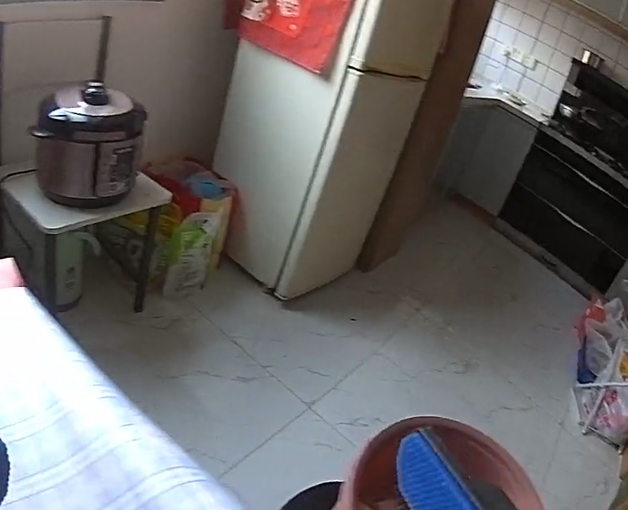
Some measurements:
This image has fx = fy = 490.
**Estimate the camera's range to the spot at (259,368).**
About 146 centimetres

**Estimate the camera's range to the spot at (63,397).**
About 34 centimetres

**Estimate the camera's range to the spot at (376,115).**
About 150 centimetres

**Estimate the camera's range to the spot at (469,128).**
About 292 centimetres

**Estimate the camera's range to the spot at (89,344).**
About 130 centimetres

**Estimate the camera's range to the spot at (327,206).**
About 158 centimetres

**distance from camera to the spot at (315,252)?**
About 169 centimetres

